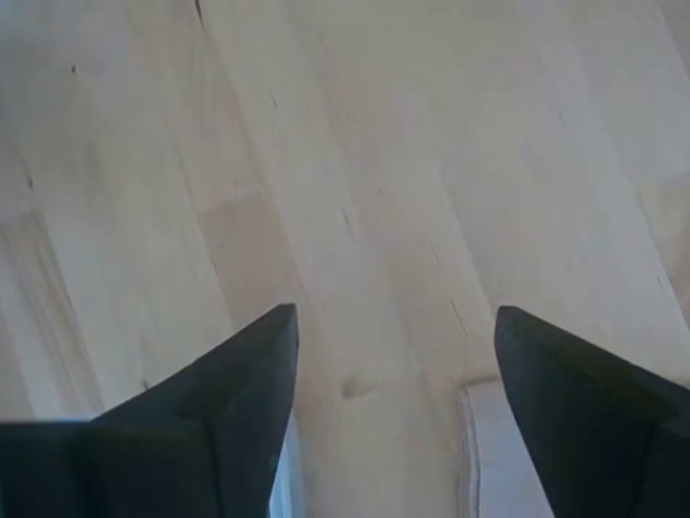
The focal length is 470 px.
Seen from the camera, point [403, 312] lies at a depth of 258 mm.
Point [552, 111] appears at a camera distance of 250 mm.
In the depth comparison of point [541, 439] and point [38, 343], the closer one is point [541, 439].
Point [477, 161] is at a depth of 255 mm.
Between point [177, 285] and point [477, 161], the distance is 187 mm.
